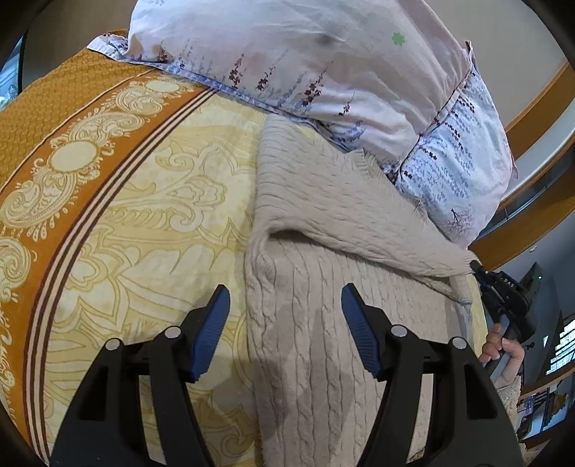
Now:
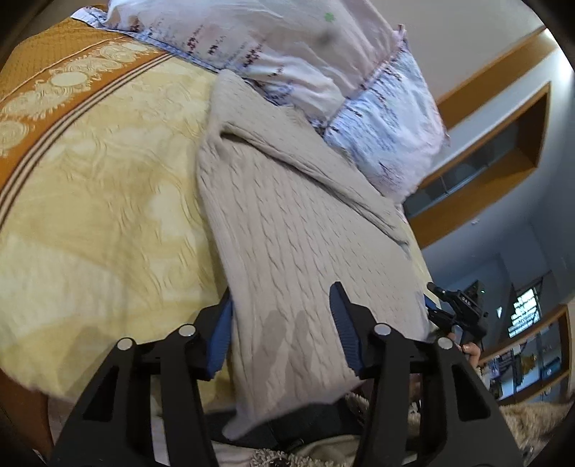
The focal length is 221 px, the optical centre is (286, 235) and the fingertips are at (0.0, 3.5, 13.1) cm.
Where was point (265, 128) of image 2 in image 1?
[324, 205]
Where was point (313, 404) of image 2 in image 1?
out of view
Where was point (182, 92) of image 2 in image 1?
[227, 160]
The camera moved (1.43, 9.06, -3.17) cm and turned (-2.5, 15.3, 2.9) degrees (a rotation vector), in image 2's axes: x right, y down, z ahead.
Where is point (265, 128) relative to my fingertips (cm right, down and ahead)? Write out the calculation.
In image 1: (324, 205)
Lens distortion: too large to triangulate
Depth by eye ≈ 24.6 cm
Right of the camera ≈ -2.6 cm
Down from the camera ≈ -13.0 cm
Offset = (right, down, depth) - fingertips = (-2.6, -13.0, 24.6) - (0.0, 3.5, 13.1) = (-2.6, -16.5, 11.5) cm
Would closing now pinch that exact spot? no
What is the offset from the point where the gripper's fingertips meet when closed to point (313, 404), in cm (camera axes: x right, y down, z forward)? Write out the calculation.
In image 1: out of view, so can't triangulate
Depth by eye ≈ 13.9 cm
Right of the camera ≈ 2.2 cm
Down from the camera ≈ 13.7 cm
Offset = (right, down, depth) - fingertips = (2.2, 13.7, 13.9) - (0.0, 3.5, 13.1) = (2.2, 10.2, 0.8) cm
Would closing now pinch that exact spot? no
